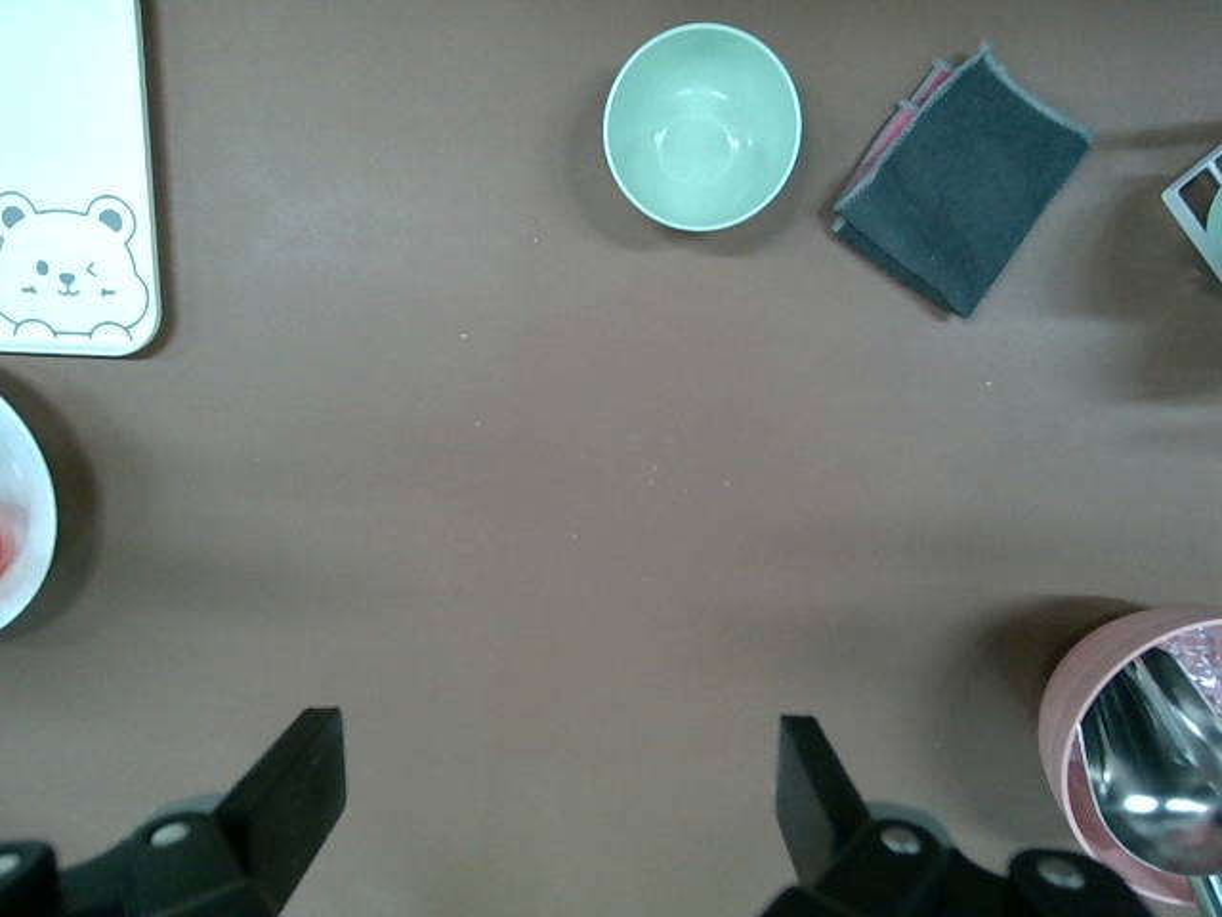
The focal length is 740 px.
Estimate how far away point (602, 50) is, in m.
0.49
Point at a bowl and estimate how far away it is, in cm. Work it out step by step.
Location: (701, 119)
Edges: (604, 127), (800, 127)
Apparent size = 800 - 604 = 196 px
True size: about 12.1 cm
Depth = focal length * true size / apparent size = 740 * 12.1 / 196 = 45.7 cm
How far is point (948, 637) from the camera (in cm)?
54.6
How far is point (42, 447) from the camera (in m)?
0.55
